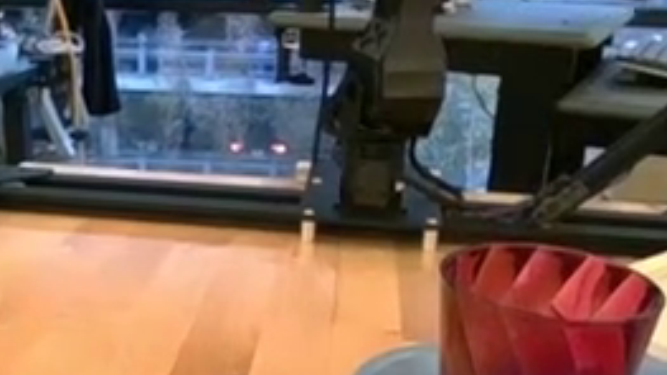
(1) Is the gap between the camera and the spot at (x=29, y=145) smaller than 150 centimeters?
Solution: no
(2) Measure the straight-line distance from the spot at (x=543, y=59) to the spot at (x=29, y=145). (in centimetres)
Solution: 185.0 centimeters or so.
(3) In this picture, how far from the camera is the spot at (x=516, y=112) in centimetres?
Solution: 114.1 centimeters.
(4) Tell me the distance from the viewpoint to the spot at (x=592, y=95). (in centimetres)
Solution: Close to 115.8 centimeters.
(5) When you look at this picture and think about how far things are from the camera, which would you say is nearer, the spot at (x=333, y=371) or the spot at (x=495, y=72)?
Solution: Should be the spot at (x=333, y=371).
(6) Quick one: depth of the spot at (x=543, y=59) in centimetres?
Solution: Its depth is about 113.1 centimeters.
